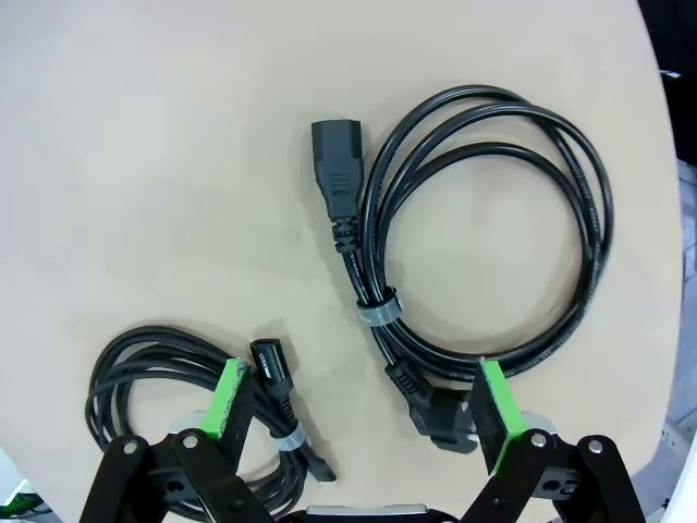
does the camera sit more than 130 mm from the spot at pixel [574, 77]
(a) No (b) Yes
b

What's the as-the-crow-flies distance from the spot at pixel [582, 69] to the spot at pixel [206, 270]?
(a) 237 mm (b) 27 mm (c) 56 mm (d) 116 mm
a

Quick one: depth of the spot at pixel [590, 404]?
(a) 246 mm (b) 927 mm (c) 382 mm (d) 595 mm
a

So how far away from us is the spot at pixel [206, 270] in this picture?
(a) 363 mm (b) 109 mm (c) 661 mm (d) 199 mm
d

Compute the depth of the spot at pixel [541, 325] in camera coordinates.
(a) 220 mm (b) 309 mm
a

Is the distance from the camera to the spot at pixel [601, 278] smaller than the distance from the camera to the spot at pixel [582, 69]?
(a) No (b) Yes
a

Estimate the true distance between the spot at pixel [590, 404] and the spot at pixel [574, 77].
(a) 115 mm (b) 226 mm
b

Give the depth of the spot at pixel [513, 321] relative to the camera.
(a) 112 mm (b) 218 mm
b

